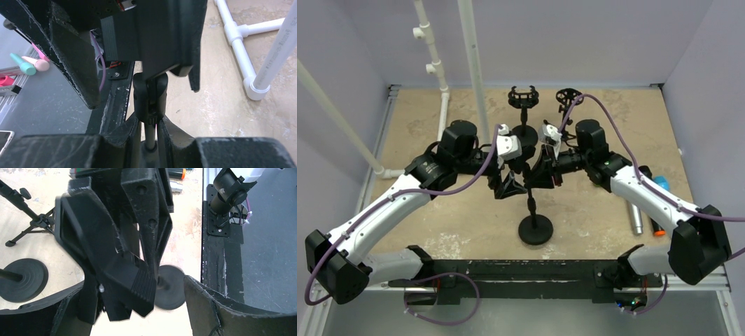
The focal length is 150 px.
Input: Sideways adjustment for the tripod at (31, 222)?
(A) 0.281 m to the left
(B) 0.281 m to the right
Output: A
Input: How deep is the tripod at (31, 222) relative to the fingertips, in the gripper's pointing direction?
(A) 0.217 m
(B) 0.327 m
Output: A
